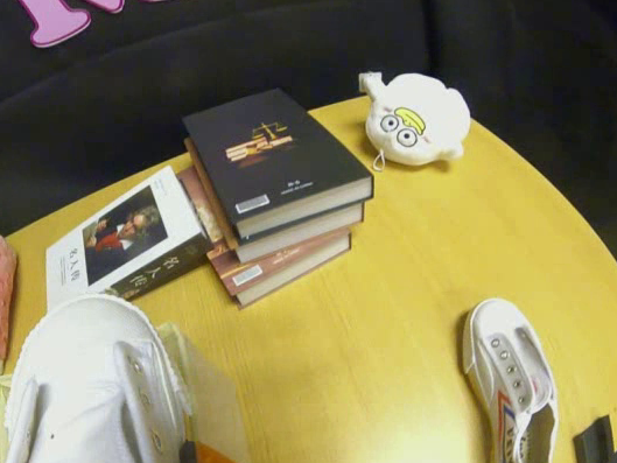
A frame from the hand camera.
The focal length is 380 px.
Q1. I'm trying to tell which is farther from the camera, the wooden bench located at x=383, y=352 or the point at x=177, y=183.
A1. point at x=177, y=183

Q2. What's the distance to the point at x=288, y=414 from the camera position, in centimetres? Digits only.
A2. 36.3

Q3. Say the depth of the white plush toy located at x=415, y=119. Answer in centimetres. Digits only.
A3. 53.2

